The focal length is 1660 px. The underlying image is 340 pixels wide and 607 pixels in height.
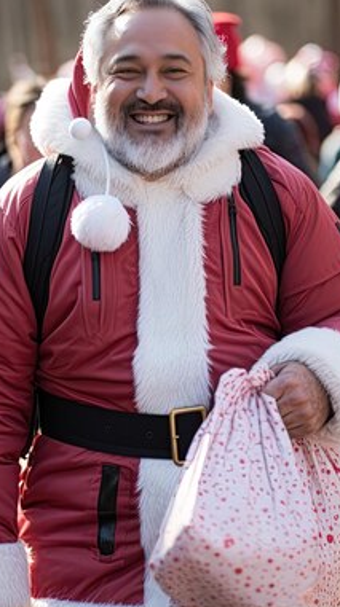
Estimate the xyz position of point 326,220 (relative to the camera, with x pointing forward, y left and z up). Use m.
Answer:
(3.63, -0.34, 0.18)

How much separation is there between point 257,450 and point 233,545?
22 centimetres

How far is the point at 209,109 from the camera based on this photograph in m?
3.58

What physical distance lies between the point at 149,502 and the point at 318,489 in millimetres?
343

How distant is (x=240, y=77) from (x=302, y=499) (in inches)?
170

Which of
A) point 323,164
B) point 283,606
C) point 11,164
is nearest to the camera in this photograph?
point 283,606

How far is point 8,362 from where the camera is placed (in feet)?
11.2

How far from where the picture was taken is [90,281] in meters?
3.40

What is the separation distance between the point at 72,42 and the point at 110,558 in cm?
5306

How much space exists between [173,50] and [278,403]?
2.50 feet

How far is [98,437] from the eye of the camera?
3.41 m

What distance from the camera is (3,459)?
341cm

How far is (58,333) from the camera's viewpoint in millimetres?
3431

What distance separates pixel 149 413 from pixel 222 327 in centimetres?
24

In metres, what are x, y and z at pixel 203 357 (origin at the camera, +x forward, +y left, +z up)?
(3.41, -0.07, -0.11)

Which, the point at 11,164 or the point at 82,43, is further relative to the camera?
the point at 11,164

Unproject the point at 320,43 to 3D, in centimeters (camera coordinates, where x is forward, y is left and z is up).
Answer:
(4329, -390, 677)

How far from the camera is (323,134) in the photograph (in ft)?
45.0

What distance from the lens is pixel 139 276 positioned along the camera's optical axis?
135 inches

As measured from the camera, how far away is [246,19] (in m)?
50.4

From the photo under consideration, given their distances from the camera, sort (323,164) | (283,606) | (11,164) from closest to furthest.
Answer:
(283,606)
(11,164)
(323,164)

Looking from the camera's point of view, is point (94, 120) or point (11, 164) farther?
point (11, 164)
